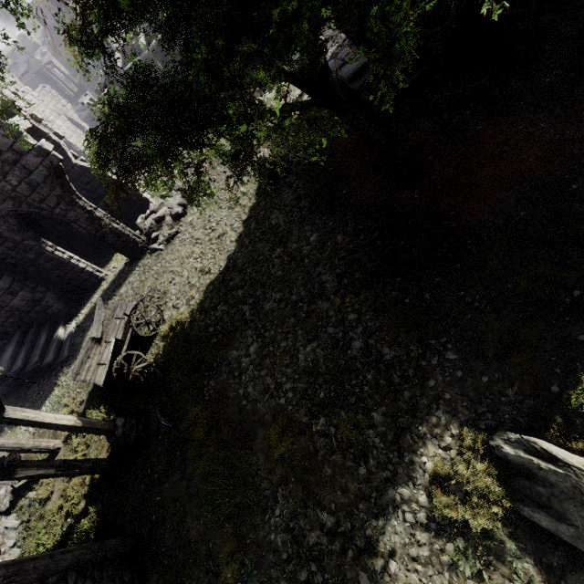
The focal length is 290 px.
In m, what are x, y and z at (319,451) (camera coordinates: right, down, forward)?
(0.60, 3.43, 6.30)

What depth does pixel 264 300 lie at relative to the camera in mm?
9078

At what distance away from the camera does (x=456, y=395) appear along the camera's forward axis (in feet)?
18.1

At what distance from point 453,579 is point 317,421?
3236 mm

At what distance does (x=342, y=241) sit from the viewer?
8.70 meters

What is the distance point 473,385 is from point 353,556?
12.3 ft

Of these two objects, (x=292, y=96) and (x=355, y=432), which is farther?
(x=292, y=96)

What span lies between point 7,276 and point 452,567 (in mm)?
17567

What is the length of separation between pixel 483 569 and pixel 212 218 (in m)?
12.9

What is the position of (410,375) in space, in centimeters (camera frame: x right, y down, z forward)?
(246, 174, 608)

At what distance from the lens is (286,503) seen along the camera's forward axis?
614 cm

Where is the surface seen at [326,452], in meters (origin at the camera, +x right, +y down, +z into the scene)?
(0.73, 3.41, 6.22)

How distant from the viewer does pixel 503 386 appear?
17.2 feet

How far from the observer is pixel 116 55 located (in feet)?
65.3

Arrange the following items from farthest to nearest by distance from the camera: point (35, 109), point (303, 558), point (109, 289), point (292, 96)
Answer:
1. point (35, 109)
2. point (292, 96)
3. point (109, 289)
4. point (303, 558)

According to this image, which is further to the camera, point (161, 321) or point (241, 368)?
point (161, 321)

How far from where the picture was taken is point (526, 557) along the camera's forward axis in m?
4.22

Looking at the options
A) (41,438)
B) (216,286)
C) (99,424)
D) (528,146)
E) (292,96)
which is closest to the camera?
(528,146)

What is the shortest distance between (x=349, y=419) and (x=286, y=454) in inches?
63.9

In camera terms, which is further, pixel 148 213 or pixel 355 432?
pixel 148 213

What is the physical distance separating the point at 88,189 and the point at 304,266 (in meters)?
12.6

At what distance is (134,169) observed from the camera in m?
5.15

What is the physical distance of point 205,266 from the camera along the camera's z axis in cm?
1130
